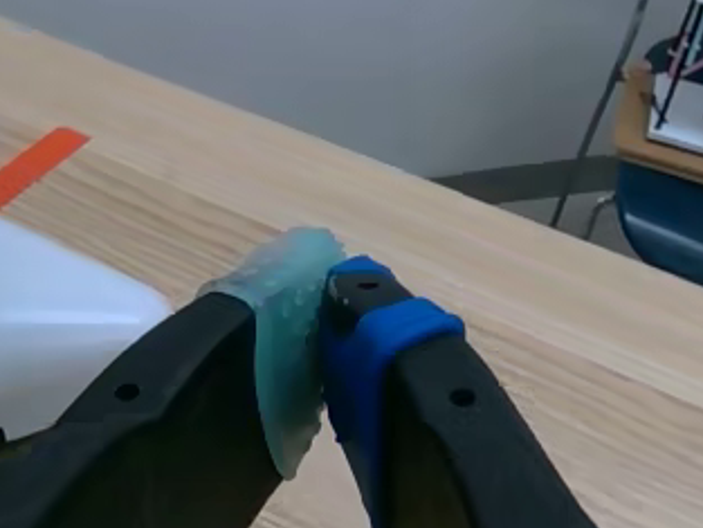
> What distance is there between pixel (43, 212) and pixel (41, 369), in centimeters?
Approximately 13.6 centimeters.
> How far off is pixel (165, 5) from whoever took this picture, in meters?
The camera is 1.070 meters from pixel (165, 5).
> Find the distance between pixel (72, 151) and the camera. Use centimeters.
I'd say 45.6 centimeters.
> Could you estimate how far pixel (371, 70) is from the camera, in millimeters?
It's about 1259 millimeters away.
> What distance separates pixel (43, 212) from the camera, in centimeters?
I'd estimate 42.1 centimeters.
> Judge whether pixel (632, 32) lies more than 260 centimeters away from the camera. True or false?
false
